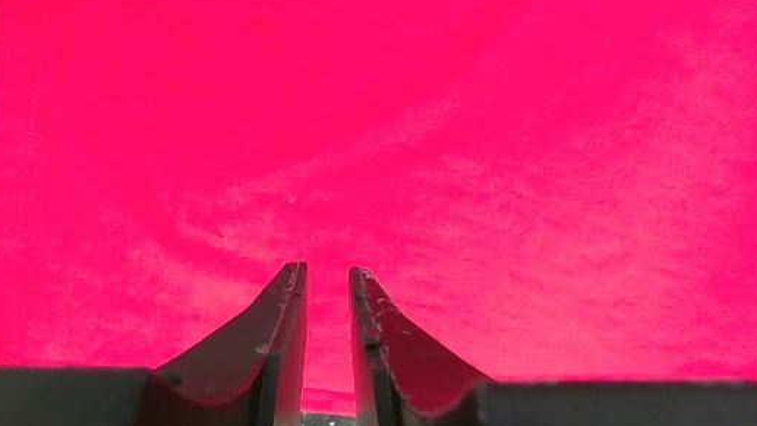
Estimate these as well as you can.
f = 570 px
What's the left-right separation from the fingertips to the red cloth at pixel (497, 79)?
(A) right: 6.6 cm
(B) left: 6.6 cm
A
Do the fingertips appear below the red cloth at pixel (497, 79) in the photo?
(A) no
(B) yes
B
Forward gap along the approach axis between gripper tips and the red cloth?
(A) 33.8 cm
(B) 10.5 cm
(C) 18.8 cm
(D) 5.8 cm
B
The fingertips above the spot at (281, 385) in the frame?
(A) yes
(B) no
A
